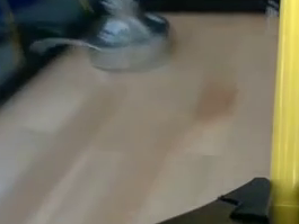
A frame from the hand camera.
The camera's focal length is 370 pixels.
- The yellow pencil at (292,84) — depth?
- 10.0 centimetres.
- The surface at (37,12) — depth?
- 358.1 centimetres.
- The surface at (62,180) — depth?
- 37.2 centimetres.
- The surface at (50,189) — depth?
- 36.5 centimetres.
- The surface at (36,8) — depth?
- 367.4 centimetres.
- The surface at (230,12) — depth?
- 64.5 centimetres.
